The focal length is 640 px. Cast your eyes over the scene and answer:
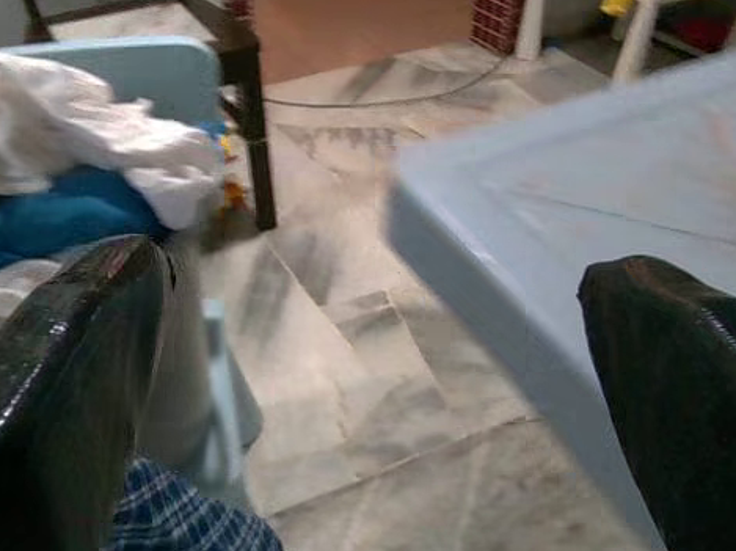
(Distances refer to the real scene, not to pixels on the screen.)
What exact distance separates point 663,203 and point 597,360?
19.0cm

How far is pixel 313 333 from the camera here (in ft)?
4.016

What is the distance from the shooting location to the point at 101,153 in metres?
0.464

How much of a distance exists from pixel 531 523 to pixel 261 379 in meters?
0.493

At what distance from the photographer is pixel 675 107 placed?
32.2 centimetres

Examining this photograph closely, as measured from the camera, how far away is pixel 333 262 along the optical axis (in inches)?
54.08

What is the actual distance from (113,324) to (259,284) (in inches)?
49.52

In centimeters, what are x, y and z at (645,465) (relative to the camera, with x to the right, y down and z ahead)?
(3.6, 2.5, 8.8)

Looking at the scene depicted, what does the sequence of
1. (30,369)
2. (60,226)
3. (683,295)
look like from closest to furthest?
(30,369) → (683,295) → (60,226)

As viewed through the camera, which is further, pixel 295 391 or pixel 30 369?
pixel 295 391

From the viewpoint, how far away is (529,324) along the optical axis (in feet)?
0.722

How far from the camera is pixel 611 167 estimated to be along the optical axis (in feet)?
0.931

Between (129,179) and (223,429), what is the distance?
1.201ft

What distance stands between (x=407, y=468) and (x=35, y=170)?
2.451 feet

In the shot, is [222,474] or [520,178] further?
[222,474]

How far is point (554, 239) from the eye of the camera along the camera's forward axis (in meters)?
0.247

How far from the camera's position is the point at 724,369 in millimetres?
71

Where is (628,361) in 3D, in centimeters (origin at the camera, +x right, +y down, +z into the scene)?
(3.5, 1.2, 9.0)

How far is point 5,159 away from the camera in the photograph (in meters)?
0.418

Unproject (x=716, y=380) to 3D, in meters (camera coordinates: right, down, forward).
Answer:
(0.037, 0.011, 0.072)

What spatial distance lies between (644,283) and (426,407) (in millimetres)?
1039

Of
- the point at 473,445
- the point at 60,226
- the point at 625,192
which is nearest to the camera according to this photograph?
the point at 625,192

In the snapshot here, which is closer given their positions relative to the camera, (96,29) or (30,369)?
(30,369)
